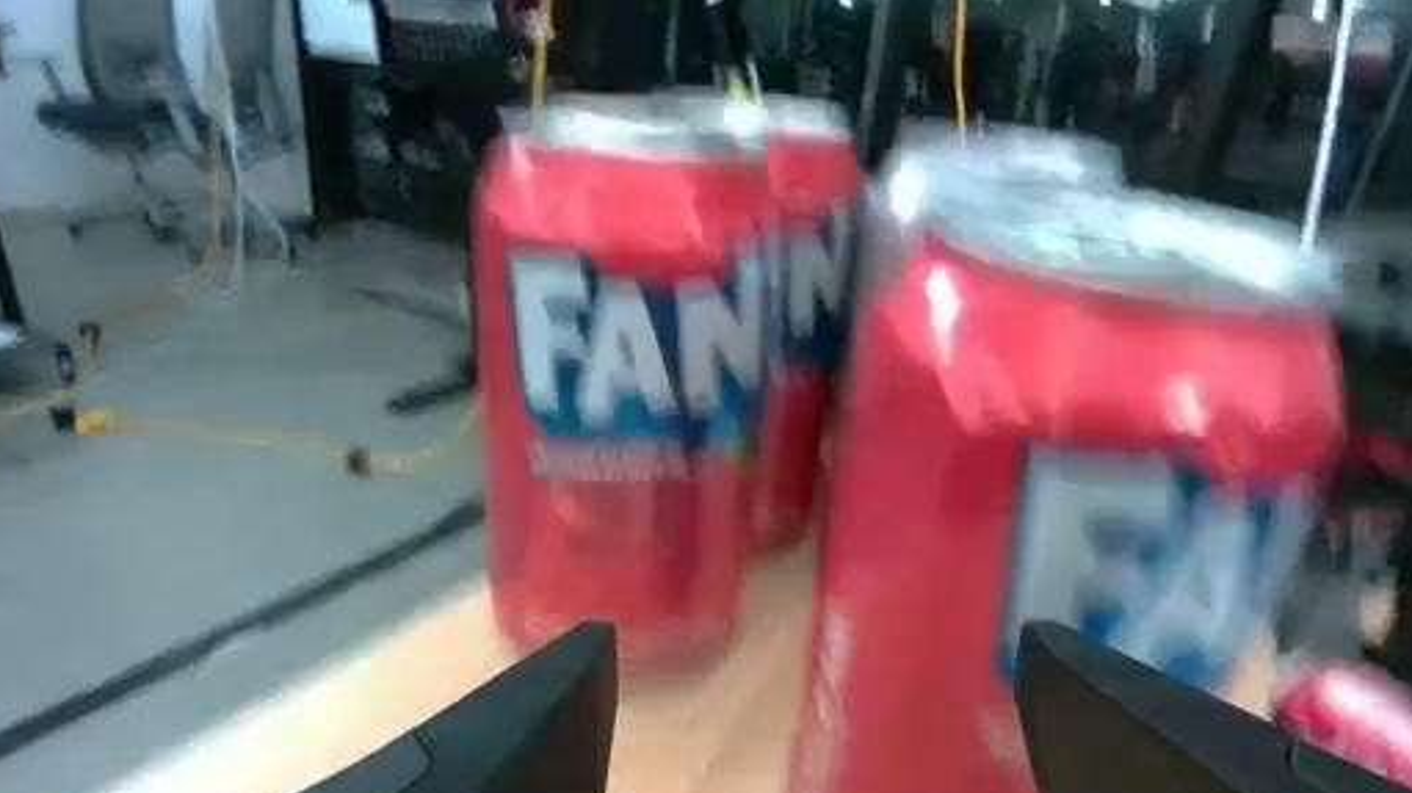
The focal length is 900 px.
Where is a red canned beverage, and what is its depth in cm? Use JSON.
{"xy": [623, 214], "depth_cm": 16.4}
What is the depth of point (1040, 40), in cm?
300.9
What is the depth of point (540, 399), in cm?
17.9
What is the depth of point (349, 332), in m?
3.148
